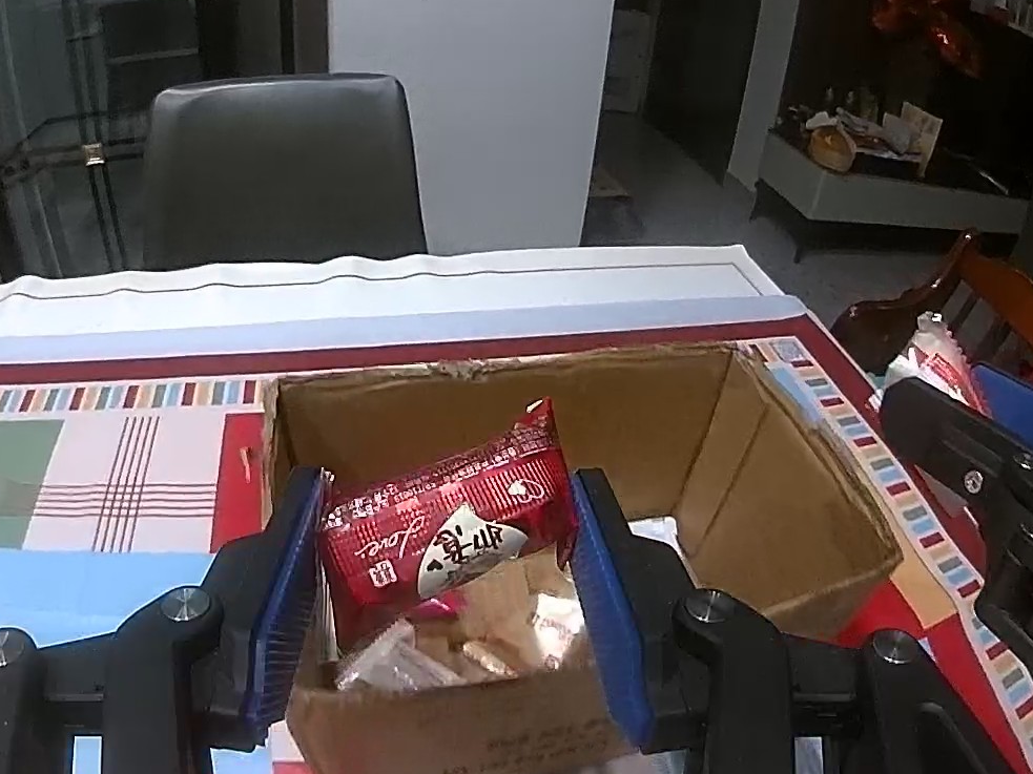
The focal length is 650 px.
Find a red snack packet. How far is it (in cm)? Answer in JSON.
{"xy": [421, 532], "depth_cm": 10.3}
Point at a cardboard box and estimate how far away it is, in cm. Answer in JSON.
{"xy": [696, 438], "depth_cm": 33.5}
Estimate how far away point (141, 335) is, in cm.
52.8
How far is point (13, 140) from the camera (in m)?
1.287
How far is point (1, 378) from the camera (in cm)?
46.7
